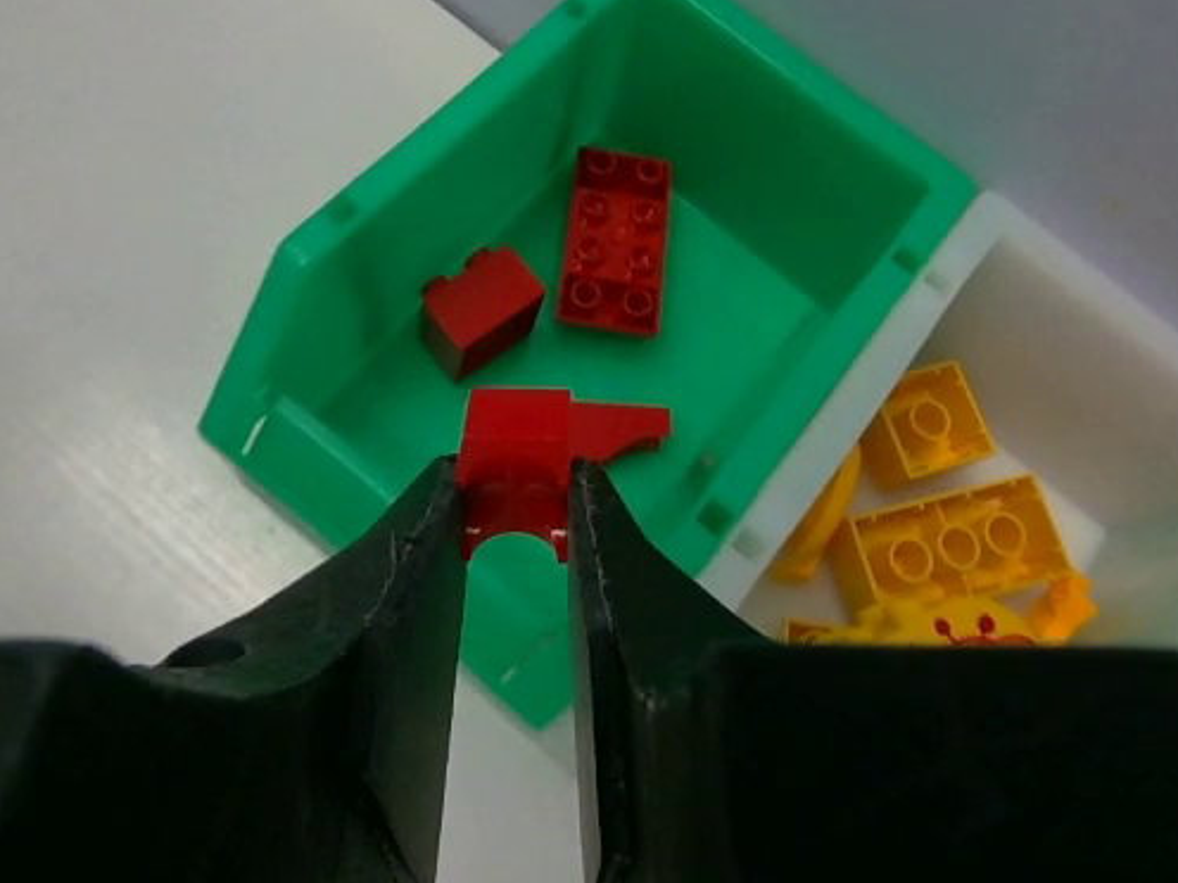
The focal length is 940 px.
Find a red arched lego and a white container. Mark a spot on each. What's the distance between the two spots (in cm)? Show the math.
Red arched lego: pixel (549, 454), depth ≈ 14.2 cm
White container: pixel (1172, 395), depth ≈ 24.8 cm
Gap across the image ≈ 16.7 cm
Depth gap = 24.8 − 14.2 = 10.6 cm
Straight-line distance = √(gap across the image² + depth gap²) = √(16.7² + 10.6²) = 19.8 cm
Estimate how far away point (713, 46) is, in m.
0.267
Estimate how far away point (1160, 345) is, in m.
0.245
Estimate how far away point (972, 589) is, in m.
0.271
